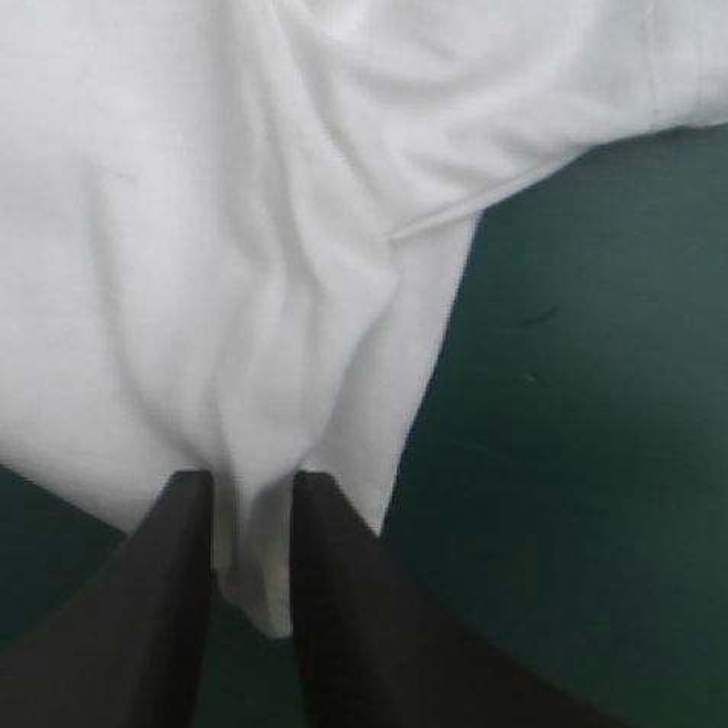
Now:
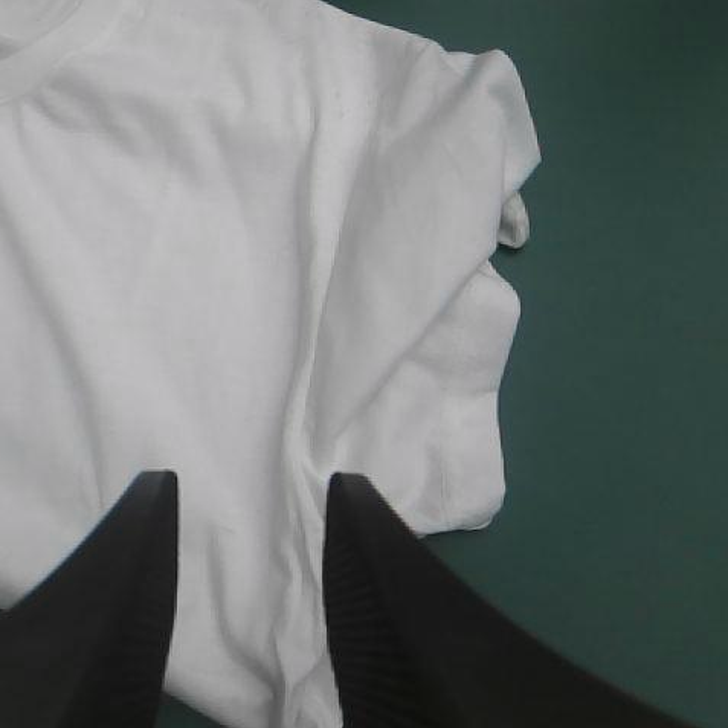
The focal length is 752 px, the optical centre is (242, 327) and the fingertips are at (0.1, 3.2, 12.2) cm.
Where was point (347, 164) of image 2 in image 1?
out of view
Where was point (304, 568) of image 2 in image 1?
[287, 254]
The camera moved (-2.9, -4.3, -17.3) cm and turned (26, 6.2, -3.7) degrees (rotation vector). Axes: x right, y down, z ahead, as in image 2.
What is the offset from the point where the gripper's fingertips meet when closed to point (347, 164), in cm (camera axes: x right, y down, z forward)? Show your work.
Match in image 1: out of view, so can't triangulate
Estimated depth ~ 34.5 cm
Right of the camera = (x - centre x) * depth / focal length = (347 - 242) * 34.5 / 752 = 4.8 cm
Down from the camera = (y - centre y) * depth / focal length = (164 - 327) * 34.5 / 752 = -7.5 cm
From the fingertips = (right, down, depth) - fingertips = (4.8, -7.5, 34.5) - (0.1, 3.2, 12.2) = (4.7, -10.7, 22.3) cm
Between the fingers? no
